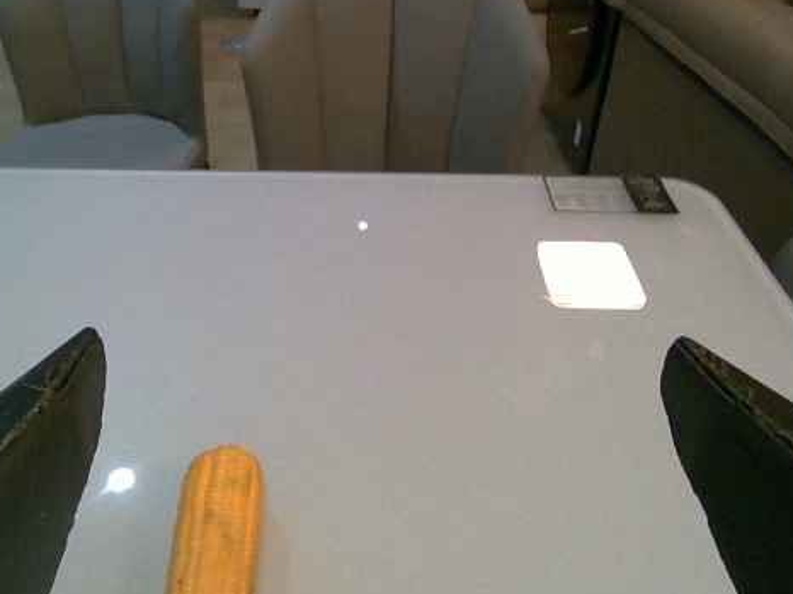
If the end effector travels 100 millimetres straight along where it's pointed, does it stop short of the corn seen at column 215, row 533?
Yep
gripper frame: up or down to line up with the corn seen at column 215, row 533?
Down
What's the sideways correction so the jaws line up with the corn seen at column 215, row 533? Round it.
Left by 0.07 metres
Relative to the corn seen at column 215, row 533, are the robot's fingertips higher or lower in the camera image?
Higher
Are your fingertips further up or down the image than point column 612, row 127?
Down
